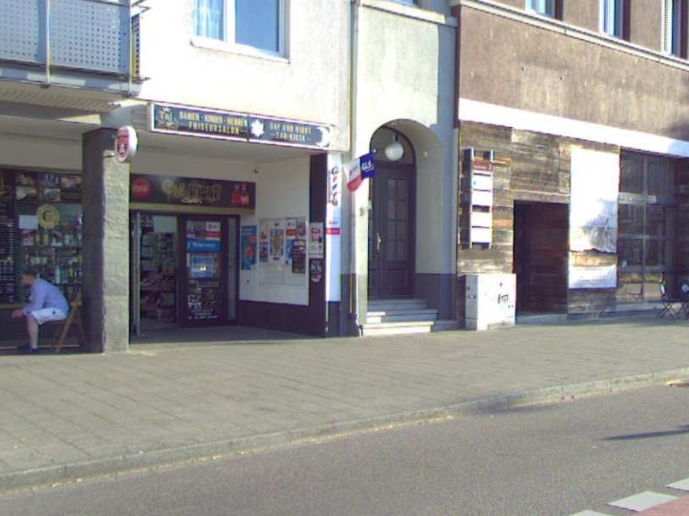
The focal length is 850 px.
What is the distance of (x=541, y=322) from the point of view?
1677 centimetres

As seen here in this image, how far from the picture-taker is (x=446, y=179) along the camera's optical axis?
16.4 metres

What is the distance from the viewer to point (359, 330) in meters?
14.8

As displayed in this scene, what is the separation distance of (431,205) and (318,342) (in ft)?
14.2

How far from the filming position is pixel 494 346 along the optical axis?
13.4 meters

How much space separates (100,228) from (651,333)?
994cm

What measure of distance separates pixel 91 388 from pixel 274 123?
18.8 ft

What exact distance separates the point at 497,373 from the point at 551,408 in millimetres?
1617

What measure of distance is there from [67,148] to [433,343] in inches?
268

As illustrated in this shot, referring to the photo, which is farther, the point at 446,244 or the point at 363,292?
the point at 446,244

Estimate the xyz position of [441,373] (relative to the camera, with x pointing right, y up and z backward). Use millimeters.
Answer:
(1227, -1387, -10534)

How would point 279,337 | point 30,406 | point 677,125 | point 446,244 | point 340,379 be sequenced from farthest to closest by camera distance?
point 677,125 → point 446,244 → point 279,337 → point 340,379 → point 30,406

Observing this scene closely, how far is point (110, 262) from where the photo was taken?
12.2 m

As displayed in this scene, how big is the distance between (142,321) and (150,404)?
345 inches

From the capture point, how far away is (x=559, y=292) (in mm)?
18660

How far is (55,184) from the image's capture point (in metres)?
14.1

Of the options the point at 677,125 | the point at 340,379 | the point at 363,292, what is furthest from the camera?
the point at 677,125

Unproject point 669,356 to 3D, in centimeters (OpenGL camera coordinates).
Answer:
(485, -141, -1244)

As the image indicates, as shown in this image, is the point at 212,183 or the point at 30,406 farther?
the point at 212,183

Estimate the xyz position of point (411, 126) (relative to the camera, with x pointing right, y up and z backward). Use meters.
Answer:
(1.33, 2.46, -16.48)

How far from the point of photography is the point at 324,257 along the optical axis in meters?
14.6

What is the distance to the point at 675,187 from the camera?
22020 millimetres

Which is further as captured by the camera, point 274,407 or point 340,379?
point 340,379
